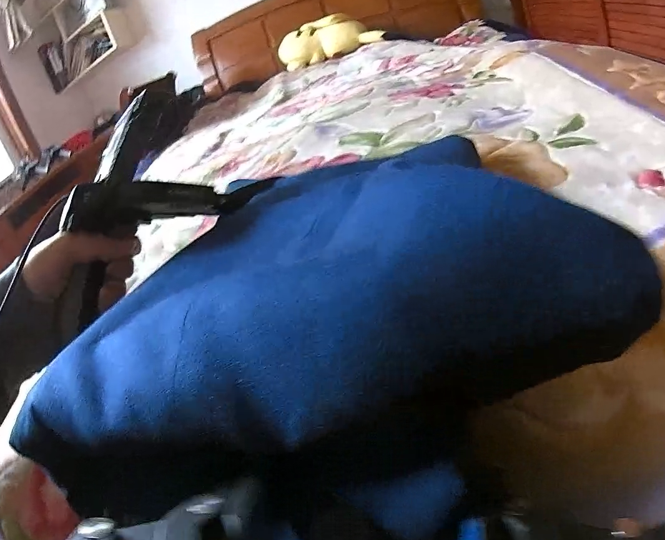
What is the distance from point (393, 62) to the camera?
3.783ft

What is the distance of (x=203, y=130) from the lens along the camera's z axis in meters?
1.39

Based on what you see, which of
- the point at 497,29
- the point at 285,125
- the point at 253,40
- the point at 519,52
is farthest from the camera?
the point at 253,40

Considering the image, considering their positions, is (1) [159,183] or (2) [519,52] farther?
(2) [519,52]

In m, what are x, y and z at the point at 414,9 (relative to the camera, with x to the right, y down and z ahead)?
(0.346, -1.264, 1.500)

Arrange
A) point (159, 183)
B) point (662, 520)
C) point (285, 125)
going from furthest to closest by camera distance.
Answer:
point (285, 125) → point (159, 183) → point (662, 520)

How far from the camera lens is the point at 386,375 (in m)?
0.09

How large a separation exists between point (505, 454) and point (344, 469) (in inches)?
2.16

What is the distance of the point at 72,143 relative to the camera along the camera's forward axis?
160.7 cm

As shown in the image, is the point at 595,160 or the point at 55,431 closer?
the point at 55,431

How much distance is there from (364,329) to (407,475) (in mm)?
44

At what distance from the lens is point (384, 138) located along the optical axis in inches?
19.22

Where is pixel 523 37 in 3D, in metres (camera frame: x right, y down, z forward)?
(0.637, -0.860, 1.066)

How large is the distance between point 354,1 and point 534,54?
54.34 inches

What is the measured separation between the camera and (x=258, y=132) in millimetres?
860

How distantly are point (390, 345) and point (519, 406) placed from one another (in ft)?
0.21

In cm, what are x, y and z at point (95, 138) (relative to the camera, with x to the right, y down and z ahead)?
(-134.4, -80.0, 180.6)

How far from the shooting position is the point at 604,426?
0.10m

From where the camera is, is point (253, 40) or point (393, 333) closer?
point (393, 333)

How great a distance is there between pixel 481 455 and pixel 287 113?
0.99 metres

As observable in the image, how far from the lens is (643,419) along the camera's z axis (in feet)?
0.31

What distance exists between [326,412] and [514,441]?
6.9 centimetres

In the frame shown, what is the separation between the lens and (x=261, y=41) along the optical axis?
1.69m
